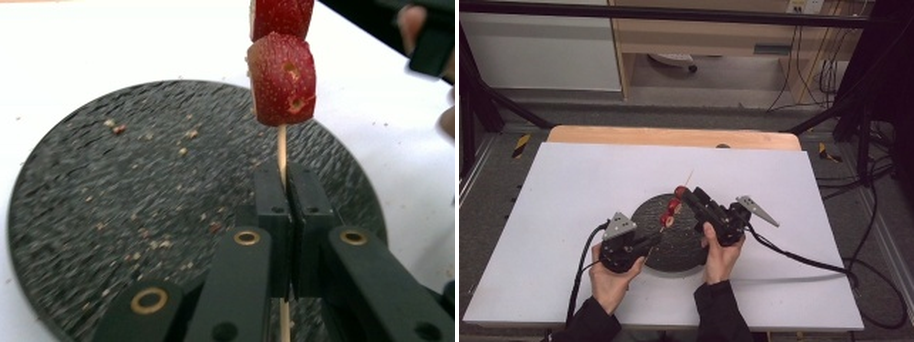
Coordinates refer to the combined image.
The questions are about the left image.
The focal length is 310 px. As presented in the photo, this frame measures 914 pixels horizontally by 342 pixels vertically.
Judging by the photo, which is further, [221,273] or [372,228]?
[372,228]

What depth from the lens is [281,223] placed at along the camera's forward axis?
0.078 m

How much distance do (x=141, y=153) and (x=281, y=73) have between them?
13.4 centimetres

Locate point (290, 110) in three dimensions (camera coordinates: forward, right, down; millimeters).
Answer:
(92, 19, -18)

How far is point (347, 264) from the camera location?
6.1 cm

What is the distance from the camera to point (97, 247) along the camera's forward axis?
0.154 m

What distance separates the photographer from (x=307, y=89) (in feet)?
0.296

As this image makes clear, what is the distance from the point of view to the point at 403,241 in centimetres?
20.7

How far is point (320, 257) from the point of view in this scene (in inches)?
2.99

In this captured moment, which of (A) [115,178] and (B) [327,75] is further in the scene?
(B) [327,75]

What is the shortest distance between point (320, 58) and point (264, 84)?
1.052 ft

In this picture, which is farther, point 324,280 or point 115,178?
point 115,178

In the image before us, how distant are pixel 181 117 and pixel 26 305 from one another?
143 mm

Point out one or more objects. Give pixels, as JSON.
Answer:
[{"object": "thin wooden skewer", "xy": [281, 153]}]

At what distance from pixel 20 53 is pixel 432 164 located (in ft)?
1.226

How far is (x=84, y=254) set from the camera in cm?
14.9

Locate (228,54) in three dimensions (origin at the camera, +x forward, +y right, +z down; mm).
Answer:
(334, 1, -125)

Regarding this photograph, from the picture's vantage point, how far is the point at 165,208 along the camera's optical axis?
18.1 cm
